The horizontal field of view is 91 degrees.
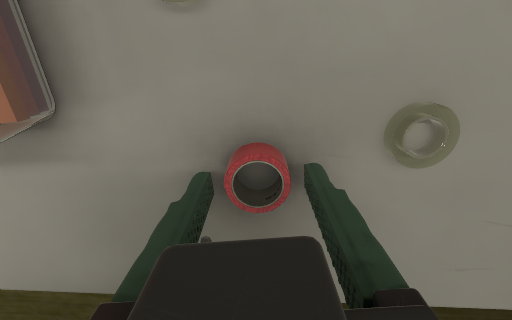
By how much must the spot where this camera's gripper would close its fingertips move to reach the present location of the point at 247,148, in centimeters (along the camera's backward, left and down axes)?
(-0.1, 0.7, -2.0)

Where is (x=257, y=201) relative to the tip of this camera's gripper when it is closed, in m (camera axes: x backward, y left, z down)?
(-0.007, 0.000, 0.016)

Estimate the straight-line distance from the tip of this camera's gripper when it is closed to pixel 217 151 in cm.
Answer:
3.7

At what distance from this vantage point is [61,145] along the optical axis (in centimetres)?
18.1

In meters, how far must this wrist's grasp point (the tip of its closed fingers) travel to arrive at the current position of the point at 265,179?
0.02

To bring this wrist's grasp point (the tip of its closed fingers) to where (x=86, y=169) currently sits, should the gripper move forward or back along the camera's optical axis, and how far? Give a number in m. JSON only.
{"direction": "forward", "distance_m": 0.019}

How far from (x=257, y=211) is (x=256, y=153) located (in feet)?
0.14

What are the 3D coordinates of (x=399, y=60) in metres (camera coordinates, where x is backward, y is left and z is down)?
(-0.157, -0.089, -0.062)

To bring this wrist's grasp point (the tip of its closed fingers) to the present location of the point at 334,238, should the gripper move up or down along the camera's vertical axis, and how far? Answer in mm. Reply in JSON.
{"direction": "down", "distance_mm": 18}

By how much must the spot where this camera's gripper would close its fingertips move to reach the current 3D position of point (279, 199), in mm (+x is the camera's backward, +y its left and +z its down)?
(1, -14, 13)

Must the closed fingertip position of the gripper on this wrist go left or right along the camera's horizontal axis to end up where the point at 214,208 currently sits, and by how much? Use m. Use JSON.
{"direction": "left", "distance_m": 0.034}

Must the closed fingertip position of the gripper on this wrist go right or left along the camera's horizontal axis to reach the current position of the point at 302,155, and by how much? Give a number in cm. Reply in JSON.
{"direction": "right", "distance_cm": 3.2}

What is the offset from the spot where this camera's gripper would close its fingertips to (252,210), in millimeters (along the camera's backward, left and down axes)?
(-3, 4, 21)

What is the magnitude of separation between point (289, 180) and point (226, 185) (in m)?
0.04

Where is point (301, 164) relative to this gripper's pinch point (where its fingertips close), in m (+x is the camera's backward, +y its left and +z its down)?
(-0.016, -0.032, -0.009)

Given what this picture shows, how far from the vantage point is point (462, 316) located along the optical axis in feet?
4.23

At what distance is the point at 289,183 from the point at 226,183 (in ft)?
0.13

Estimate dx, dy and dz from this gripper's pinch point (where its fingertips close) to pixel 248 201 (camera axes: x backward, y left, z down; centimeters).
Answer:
(-0.5, 0.6, 1.6)

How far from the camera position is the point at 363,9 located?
5.80 inches

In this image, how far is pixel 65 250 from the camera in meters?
0.22
